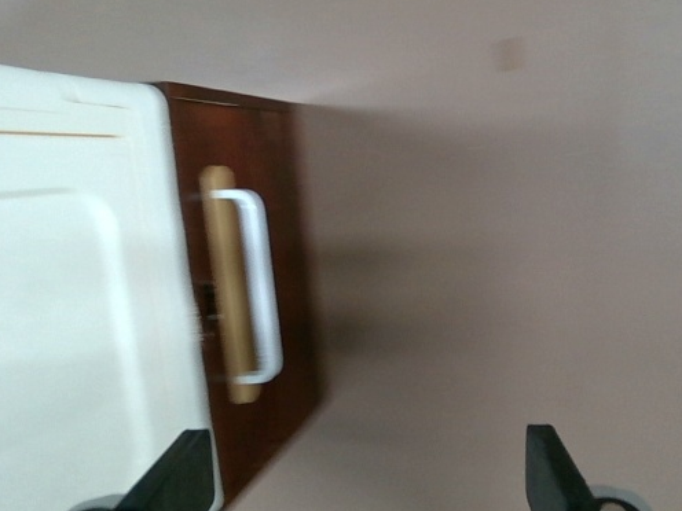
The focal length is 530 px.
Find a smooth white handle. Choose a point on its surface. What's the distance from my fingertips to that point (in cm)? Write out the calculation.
Where the fingertips would meet: pixel (365, 410), depth ~ 16.3 cm
Smooth white handle: pixel (250, 205), depth ~ 43.7 cm
Forward = object depth - fingertip depth = 43.7 - 16.3 = 27.4 cm
Right of the fingertips ~ -11.5 cm
Down from the fingertips ~ -8.1 cm
Total distance = sqrt(forward**2 + right**2 + down**2) = sqrt(27.4**2 + (-11.5)**2 + (-8.1)**2) = 30.8 cm
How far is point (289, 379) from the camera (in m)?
0.538
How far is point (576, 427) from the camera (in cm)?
55.4
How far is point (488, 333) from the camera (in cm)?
56.1
